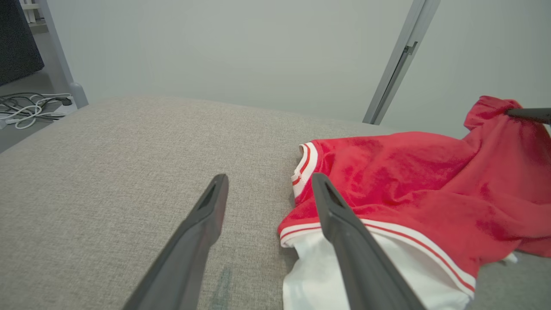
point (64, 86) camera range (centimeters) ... 112.0
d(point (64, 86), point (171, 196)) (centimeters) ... 145.7
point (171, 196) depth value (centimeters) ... 19.3
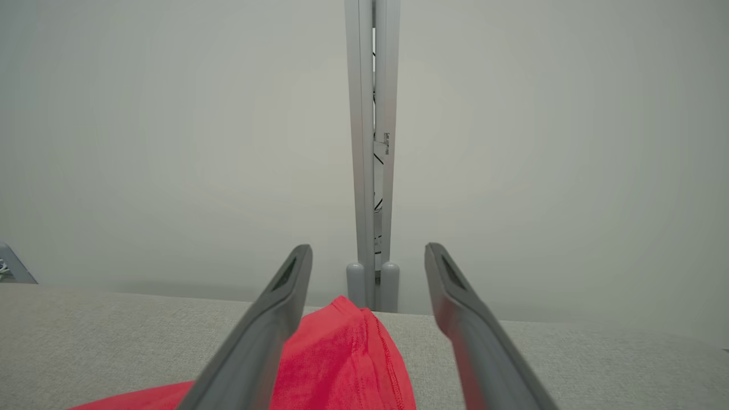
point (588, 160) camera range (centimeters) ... 41.6
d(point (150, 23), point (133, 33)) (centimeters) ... 3.7
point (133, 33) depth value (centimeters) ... 41.5
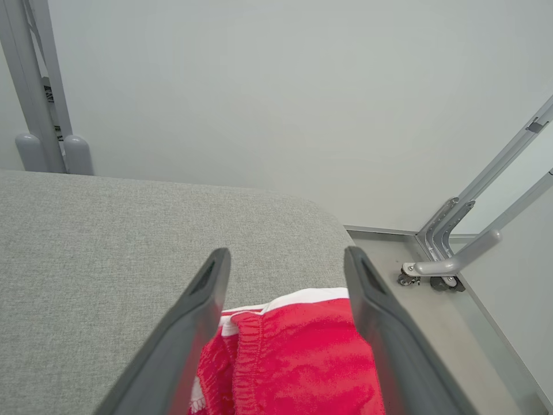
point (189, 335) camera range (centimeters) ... 7.3
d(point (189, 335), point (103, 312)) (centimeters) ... 16.8
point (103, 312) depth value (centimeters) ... 20.1
